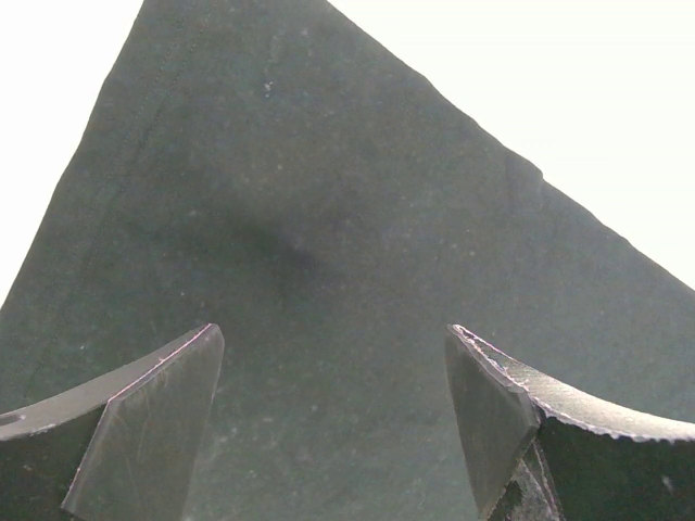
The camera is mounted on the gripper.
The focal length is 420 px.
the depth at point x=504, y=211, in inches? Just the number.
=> 8.6
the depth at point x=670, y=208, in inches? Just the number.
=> 9.9
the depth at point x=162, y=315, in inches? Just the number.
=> 7.2
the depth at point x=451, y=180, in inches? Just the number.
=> 8.2
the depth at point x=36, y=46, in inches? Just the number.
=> 6.0
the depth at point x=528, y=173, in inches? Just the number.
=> 8.6
